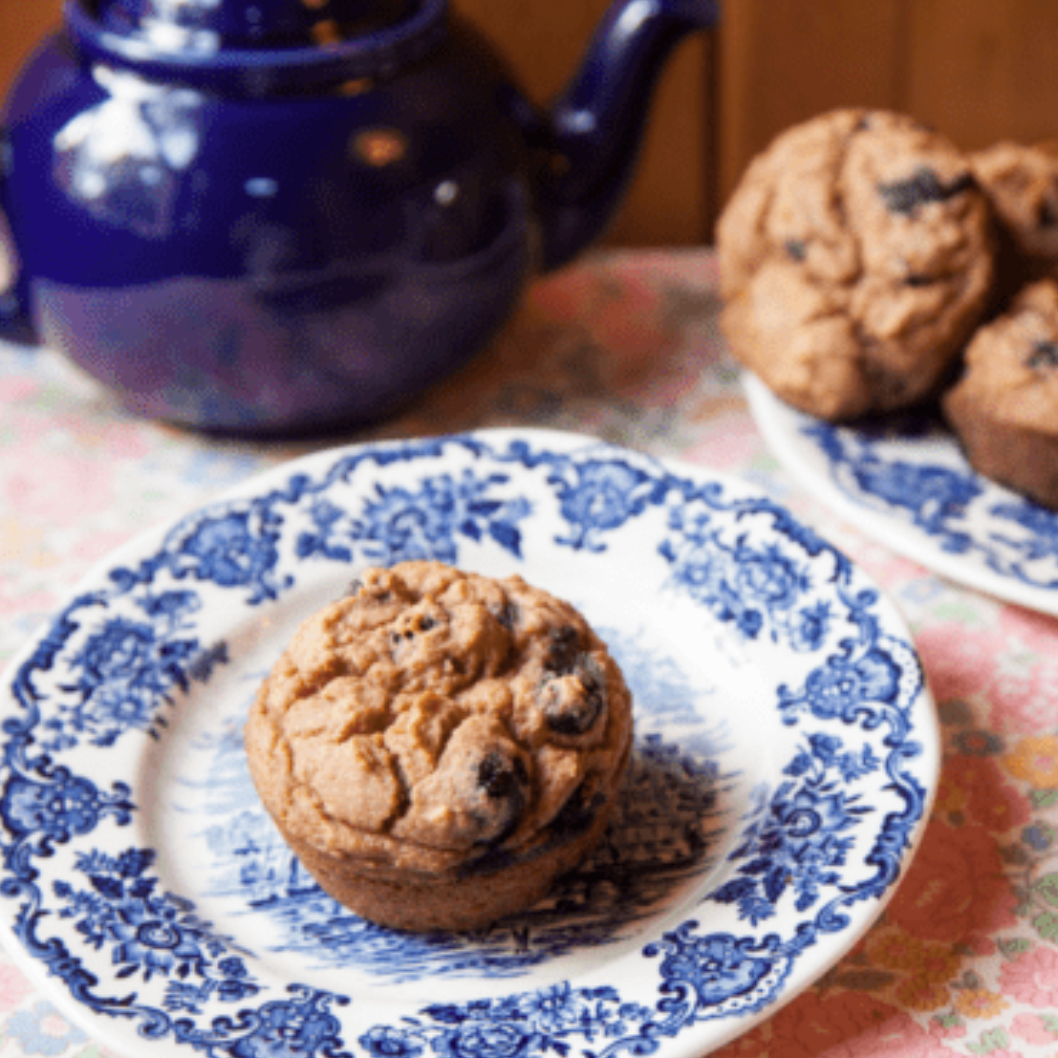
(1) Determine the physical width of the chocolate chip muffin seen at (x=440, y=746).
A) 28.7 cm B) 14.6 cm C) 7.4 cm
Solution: C) 7.4 cm
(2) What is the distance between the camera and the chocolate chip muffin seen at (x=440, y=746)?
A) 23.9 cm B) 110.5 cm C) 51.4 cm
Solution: C) 51.4 cm
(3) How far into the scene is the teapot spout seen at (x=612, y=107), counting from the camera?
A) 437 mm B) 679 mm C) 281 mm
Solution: B) 679 mm
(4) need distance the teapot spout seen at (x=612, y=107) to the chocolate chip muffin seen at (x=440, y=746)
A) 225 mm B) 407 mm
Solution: A) 225 mm
